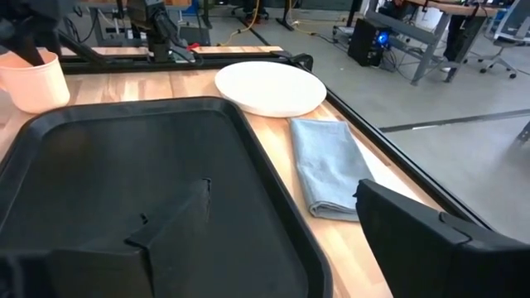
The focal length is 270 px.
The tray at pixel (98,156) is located 402 millimeters from the end effector's fingertips.
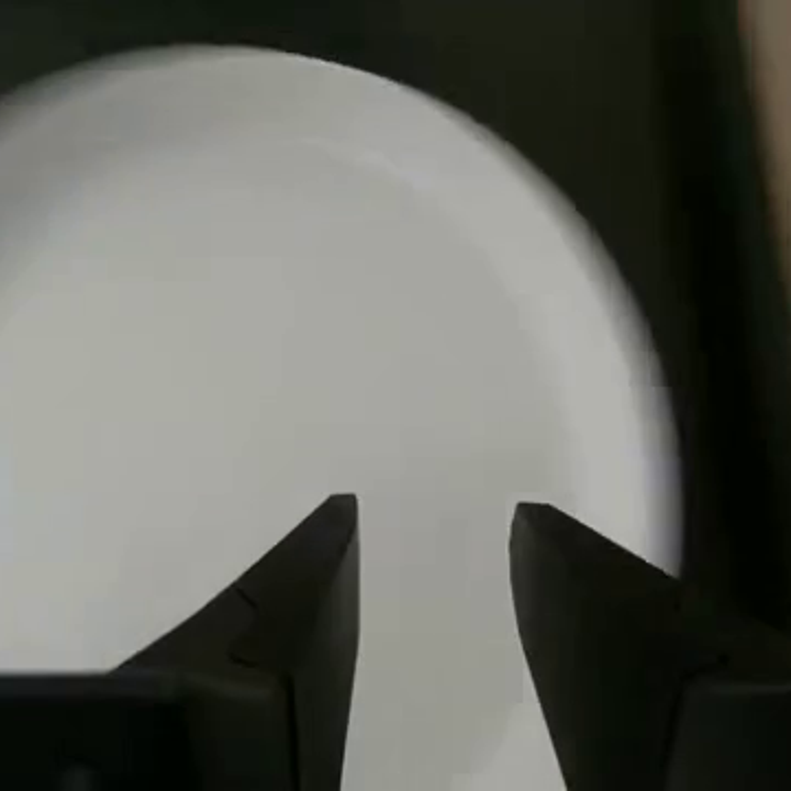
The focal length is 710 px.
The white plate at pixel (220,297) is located 149 millimeters from the end effector's fingertips.
